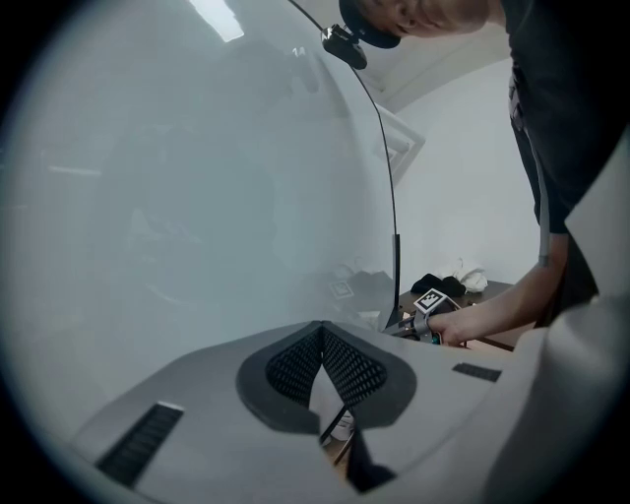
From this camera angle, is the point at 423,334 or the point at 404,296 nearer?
the point at 423,334

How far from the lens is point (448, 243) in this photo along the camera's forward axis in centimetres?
109.2

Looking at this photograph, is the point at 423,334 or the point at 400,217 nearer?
the point at 423,334

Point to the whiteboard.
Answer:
(198, 198)

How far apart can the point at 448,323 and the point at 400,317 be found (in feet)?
1.13

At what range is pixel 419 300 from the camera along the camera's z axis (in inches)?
12.89

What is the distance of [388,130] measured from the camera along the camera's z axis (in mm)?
1027

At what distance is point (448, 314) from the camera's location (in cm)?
24.1

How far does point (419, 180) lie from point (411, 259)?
0.83m

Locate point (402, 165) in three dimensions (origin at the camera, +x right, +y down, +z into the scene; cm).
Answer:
(94.2, -94.5, 139.5)

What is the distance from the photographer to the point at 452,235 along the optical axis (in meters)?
1.05

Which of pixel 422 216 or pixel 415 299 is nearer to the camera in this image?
pixel 415 299

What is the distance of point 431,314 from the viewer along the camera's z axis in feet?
0.90

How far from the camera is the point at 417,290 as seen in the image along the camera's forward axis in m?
0.90

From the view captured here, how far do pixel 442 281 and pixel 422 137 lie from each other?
1.37 metres

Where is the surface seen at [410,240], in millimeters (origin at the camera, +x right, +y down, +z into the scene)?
(1003, -106, 1443)

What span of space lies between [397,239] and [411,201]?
3.725ft

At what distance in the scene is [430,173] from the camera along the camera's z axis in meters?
1.14
